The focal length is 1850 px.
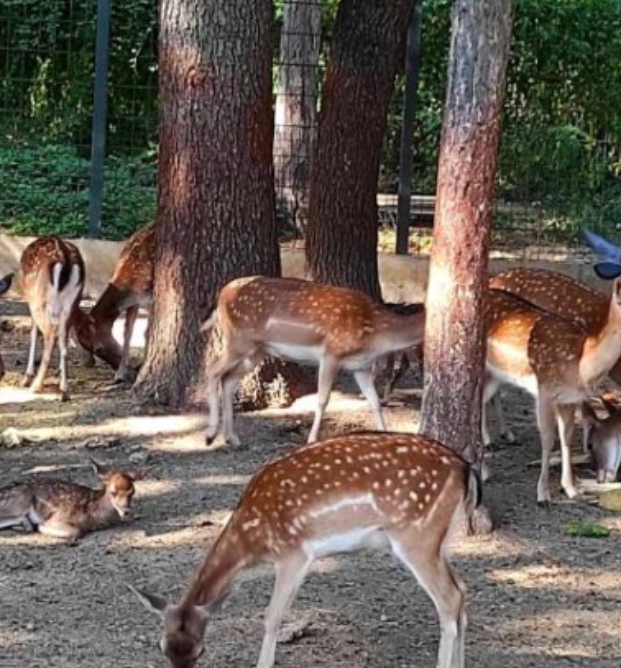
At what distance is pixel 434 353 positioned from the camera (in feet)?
27.6

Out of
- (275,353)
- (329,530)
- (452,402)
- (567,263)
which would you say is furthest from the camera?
(567,263)

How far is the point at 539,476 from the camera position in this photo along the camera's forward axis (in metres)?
9.37

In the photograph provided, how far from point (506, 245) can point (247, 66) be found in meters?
6.02

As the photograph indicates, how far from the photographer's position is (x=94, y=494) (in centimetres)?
830

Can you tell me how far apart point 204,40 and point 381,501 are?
4346 millimetres

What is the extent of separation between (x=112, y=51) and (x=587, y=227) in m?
4.41

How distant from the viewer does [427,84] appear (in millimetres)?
16279

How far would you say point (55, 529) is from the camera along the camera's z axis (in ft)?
27.0

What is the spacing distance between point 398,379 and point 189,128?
218 cm

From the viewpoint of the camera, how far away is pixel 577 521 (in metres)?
8.81

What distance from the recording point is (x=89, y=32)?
16645 millimetres

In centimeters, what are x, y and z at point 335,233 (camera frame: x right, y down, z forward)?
(16, -64, 1190)

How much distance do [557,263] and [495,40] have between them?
7.56 m

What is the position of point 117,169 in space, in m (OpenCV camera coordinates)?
(-1.68, -1.43, 16.10)

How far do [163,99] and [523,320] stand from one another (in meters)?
2.41

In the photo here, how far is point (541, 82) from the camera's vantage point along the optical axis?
15.9 meters

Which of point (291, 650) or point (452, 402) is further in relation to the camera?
point (452, 402)

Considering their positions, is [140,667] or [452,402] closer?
[140,667]

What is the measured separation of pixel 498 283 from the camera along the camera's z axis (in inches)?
430

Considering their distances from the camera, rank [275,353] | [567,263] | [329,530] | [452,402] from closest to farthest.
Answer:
[329,530], [452,402], [275,353], [567,263]

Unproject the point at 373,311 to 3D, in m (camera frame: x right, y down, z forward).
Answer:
(0.34, -0.12, 9.89)
